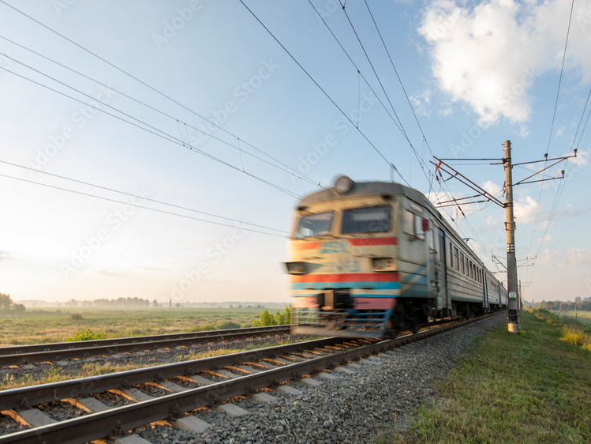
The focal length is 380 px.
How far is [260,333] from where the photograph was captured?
471 inches

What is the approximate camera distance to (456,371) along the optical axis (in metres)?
7.00

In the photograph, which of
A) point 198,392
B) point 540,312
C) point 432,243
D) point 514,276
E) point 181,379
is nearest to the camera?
point 198,392

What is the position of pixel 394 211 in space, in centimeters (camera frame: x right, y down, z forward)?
(213, -22, 830)

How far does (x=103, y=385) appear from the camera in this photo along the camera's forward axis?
449 centimetres

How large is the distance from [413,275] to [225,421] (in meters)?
5.85

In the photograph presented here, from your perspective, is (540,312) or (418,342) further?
(540,312)

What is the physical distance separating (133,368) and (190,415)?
2.61m

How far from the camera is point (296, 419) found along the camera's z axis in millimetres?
4013

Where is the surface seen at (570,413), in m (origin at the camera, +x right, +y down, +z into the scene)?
(3.51, 2.46, 4.99)

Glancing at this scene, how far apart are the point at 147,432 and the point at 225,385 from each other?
1178 millimetres

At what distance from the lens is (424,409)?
4.73m

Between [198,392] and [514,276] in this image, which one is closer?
[198,392]

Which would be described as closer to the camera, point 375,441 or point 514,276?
point 375,441

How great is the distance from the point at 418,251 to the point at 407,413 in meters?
4.87

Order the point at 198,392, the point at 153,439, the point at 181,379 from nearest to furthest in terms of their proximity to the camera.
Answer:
the point at 153,439
the point at 198,392
the point at 181,379

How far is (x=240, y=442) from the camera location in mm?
3387

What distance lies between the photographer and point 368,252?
8126 millimetres

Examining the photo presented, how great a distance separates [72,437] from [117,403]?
110cm

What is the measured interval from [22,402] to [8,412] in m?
0.14

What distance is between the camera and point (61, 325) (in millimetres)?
22843

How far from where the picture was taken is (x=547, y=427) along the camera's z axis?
14.4 feet

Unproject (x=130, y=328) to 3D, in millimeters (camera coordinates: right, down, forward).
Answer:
(-9128, 5899, 20420)
